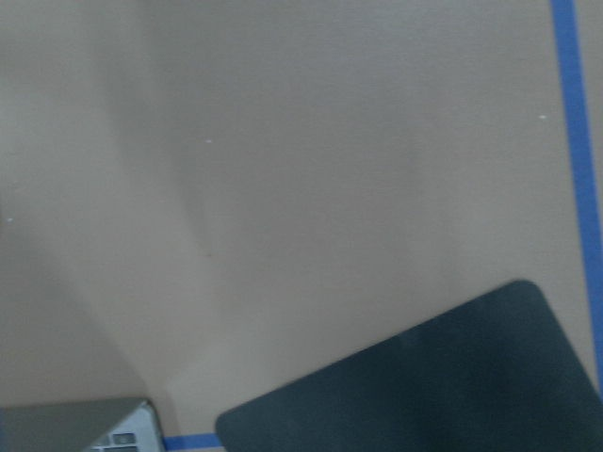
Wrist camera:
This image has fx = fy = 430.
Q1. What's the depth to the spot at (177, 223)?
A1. 260 millimetres

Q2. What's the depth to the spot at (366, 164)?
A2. 234 millimetres

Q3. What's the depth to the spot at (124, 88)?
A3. 254 millimetres

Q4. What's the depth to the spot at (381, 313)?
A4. 244 millimetres

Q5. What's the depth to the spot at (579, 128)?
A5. 211 millimetres

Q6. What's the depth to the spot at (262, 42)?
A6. 234 millimetres

